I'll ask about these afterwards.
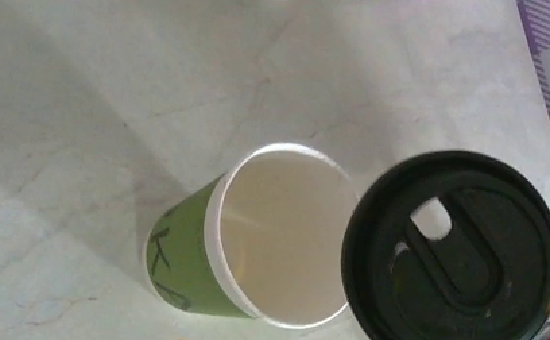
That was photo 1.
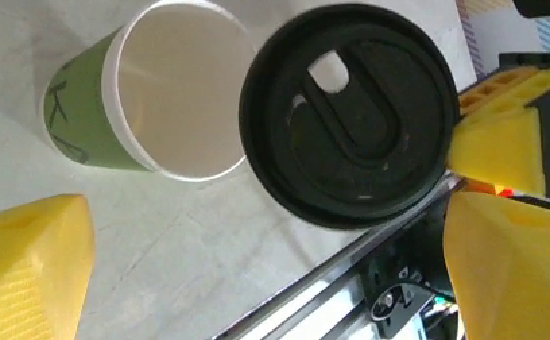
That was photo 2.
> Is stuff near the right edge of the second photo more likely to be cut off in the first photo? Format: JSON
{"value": "yes"}
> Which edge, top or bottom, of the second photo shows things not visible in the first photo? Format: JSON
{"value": "bottom"}
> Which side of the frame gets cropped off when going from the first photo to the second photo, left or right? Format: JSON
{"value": "left"}
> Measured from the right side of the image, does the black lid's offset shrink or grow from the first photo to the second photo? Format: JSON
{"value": "grow"}
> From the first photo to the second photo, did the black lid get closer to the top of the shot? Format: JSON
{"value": "yes"}
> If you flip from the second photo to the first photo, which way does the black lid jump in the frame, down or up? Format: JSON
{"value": "down"}
